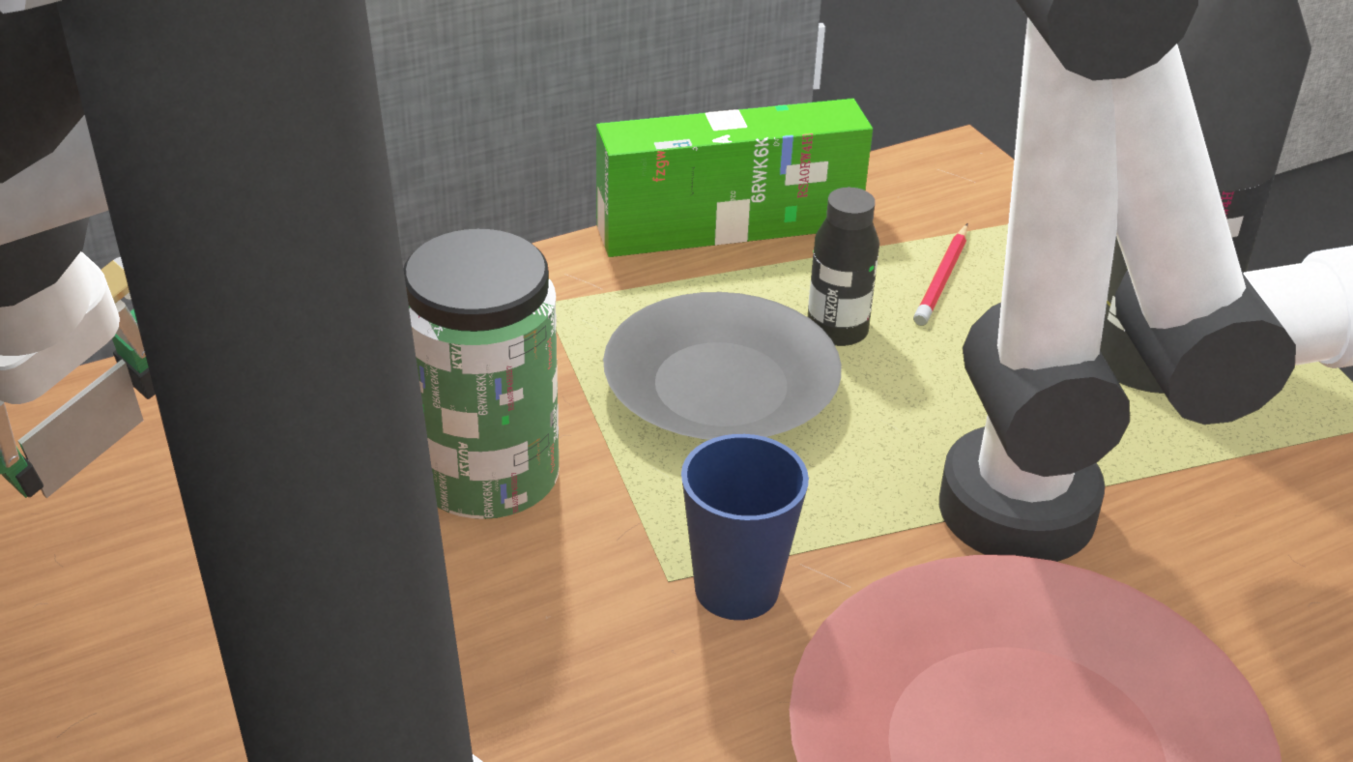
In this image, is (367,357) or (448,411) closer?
(367,357)

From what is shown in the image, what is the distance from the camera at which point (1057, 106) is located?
2.607 ft

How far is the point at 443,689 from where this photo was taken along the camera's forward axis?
1.756 feet

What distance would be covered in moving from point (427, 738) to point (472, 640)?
37.4 cm

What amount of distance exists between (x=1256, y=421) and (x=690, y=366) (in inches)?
14.28

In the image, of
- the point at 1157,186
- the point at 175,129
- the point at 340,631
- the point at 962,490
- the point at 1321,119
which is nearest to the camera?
the point at 175,129

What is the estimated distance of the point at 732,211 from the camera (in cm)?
119.0

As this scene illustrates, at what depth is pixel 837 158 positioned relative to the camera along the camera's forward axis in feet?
3.881

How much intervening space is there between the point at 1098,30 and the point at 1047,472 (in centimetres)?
27.0

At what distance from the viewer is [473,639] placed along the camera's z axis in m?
0.909

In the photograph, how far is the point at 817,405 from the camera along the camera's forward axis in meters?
1.039

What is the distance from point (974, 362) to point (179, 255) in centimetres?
59.7

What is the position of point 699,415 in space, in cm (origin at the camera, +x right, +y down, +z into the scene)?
(1.4, 2.1, 105.2)

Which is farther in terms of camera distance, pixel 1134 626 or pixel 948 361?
pixel 948 361

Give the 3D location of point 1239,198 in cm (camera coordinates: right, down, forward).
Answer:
(33.4, -10.8, 99.6)

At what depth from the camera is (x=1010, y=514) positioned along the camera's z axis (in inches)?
37.21

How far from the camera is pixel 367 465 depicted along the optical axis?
469 millimetres

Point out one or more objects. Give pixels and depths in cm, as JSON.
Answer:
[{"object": "cup", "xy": [741, 544], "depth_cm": 87.7}, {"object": "box", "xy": [726, 175], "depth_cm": 117.0}]
